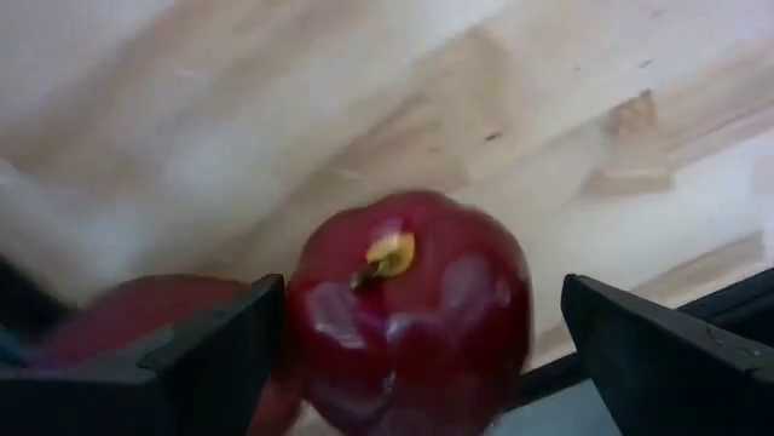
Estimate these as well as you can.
- Current distance from fingertips to the dark red apple located at column 411, row 308? In millimetres, please. Reply in plain English.
- Estimated at 21 mm.
